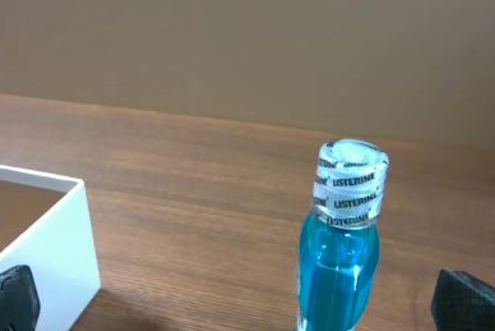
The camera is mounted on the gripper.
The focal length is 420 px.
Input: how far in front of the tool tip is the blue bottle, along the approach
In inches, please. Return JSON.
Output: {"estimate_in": 2.8}
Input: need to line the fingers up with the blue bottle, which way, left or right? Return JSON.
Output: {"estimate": "right"}
